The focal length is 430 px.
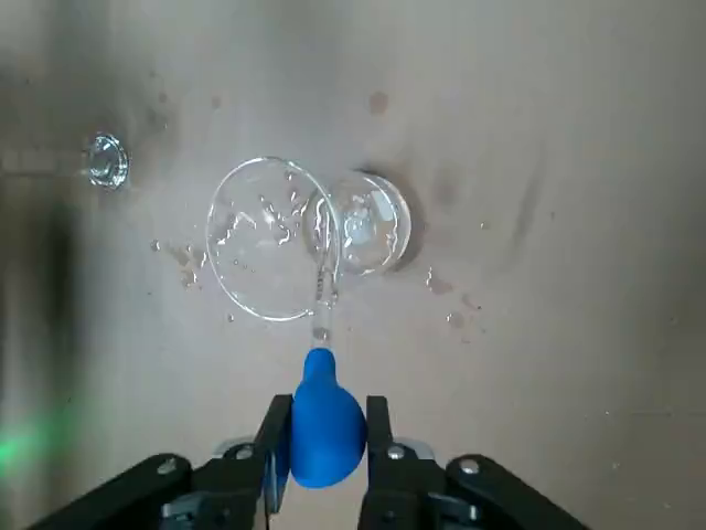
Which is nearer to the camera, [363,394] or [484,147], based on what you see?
[484,147]

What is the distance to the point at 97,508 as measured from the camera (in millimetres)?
88

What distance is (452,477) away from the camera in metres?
0.10

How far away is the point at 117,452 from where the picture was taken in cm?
53.6

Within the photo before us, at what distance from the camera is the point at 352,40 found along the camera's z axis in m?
0.32

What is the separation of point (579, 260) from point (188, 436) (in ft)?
1.42

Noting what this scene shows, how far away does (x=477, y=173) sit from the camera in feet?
0.98

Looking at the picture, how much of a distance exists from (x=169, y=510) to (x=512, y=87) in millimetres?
293

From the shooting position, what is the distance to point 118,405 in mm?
520

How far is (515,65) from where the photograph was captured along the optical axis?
27.8 cm

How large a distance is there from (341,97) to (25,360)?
1.929ft

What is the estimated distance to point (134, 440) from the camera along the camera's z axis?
0.52m

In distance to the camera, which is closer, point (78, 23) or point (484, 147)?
point (484, 147)

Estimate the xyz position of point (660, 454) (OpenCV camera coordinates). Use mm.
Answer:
(199, 122, 277)

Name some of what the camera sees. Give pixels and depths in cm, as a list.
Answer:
- pipette [327,426]: 13.3 cm

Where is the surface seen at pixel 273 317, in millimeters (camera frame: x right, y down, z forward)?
(-75, 47, 394)

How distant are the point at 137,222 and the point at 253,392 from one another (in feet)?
0.72

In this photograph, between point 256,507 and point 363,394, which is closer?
point 256,507
